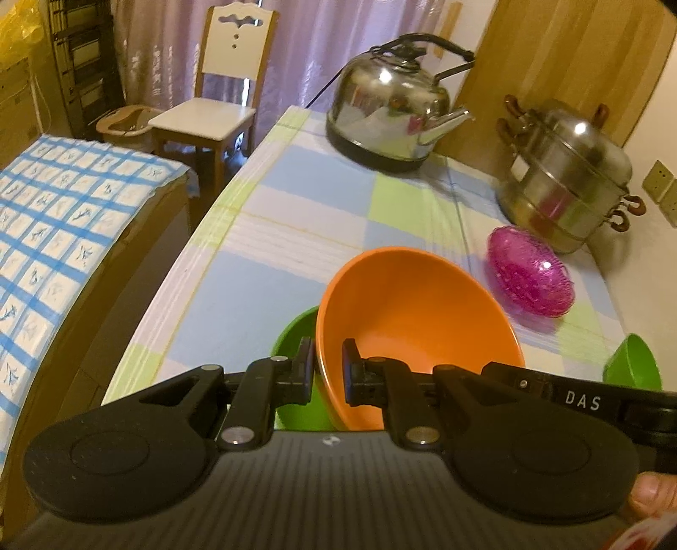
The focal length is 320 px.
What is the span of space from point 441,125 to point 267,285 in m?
0.39

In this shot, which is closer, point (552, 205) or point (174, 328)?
point (174, 328)

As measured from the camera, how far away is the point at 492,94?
0.57 metres

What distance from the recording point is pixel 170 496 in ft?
0.13

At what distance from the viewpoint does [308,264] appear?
1.268 feet

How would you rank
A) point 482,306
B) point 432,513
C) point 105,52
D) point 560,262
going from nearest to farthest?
point 432,513 < point 482,306 < point 560,262 < point 105,52

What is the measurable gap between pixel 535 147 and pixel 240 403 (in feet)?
2.11

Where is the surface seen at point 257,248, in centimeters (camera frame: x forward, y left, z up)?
(38.2, 9.0, 2.5)

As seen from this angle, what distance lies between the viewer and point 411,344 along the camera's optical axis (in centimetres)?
22.9

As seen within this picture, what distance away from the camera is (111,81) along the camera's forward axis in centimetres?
140.8

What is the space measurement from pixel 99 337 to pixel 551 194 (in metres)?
1.08

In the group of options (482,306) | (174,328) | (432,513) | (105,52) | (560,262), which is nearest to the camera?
(432,513)

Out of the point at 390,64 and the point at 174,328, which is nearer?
the point at 174,328

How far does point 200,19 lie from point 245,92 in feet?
1.64

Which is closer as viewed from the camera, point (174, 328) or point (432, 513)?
point (432, 513)

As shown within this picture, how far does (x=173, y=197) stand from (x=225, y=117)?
1.988ft

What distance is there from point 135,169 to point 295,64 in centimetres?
95.9

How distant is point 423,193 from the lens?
56.6 centimetres

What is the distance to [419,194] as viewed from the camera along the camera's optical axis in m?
0.56

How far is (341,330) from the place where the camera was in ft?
0.65

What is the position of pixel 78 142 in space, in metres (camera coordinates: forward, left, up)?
(0.851, 0.968, 0.482)

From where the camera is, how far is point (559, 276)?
445 mm

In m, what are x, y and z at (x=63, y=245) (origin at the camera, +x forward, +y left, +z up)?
(0.589, 0.679, 0.058)
